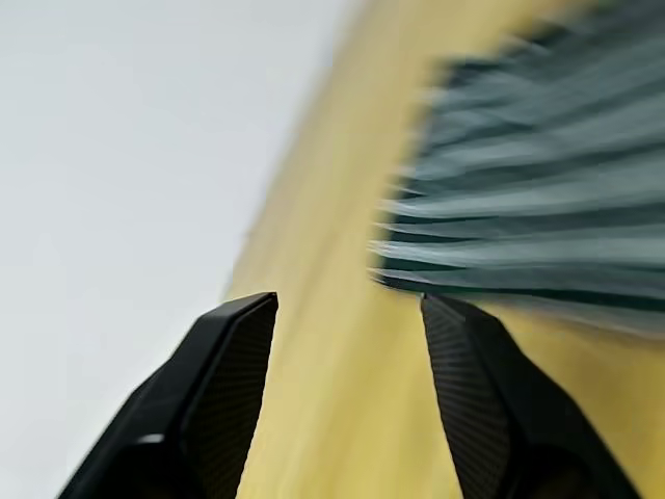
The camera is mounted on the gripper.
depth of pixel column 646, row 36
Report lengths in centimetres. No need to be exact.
16
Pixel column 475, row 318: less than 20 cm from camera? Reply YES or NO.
YES.
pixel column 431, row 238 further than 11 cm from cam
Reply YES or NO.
YES.
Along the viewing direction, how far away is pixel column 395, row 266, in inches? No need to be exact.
10
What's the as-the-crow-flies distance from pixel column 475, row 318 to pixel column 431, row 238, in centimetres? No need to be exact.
17
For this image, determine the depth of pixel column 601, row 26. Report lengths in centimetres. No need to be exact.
19
